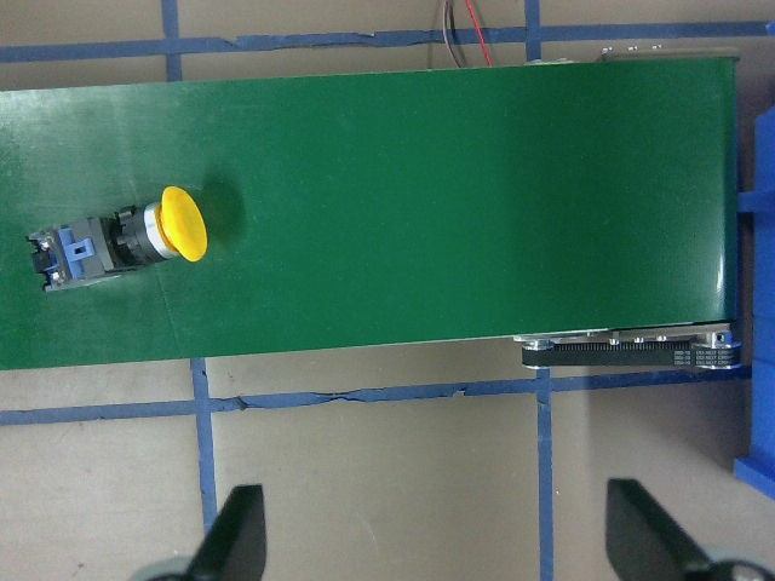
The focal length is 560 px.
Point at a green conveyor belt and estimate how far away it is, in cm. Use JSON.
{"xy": [477, 202], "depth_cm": 30.4}
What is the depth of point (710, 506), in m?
0.404
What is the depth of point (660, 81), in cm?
30.2
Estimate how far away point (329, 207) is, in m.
0.300
